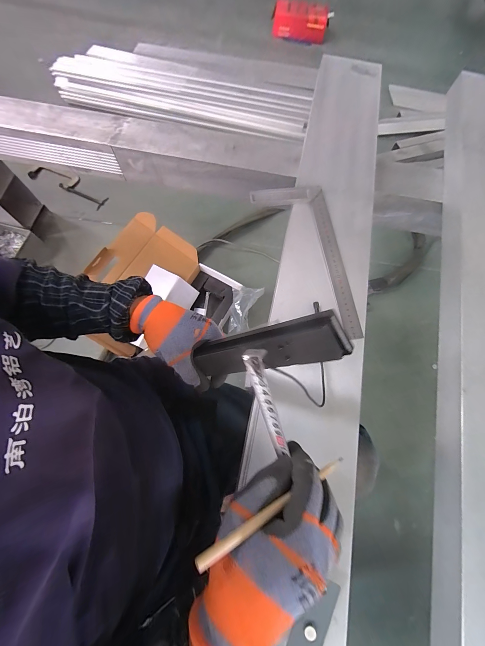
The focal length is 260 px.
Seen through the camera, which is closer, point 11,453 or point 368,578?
point 11,453

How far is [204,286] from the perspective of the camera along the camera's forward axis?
1.033 meters

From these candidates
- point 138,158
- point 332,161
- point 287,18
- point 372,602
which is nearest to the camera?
point 332,161

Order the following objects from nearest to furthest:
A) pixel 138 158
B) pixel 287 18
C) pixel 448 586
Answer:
1. pixel 448 586
2. pixel 138 158
3. pixel 287 18

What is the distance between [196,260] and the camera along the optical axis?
99.9cm

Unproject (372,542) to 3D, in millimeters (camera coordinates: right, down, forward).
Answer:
(440, 743, 875)

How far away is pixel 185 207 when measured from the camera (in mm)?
1155

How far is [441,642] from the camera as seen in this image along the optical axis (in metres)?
0.311

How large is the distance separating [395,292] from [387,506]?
0.793m

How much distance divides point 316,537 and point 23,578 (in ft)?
0.648

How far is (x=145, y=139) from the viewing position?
0.598 metres

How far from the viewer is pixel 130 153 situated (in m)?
0.601

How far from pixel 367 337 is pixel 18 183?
152.6 centimetres

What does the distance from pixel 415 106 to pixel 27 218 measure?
199.9 cm

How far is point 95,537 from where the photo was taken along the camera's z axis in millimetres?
228

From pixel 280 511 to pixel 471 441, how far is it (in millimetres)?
327

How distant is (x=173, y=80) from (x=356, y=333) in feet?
5.205

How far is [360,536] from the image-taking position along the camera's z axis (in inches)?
35.73

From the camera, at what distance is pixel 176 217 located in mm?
1172

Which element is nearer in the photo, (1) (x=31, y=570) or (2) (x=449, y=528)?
(1) (x=31, y=570)

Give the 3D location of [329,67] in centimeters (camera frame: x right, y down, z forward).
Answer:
(20.7, -60.7, 61.2)

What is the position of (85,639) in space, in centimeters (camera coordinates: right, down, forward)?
(-12.7, 25.6, 20.9)

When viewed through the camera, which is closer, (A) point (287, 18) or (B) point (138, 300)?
(B) point (138, 300)
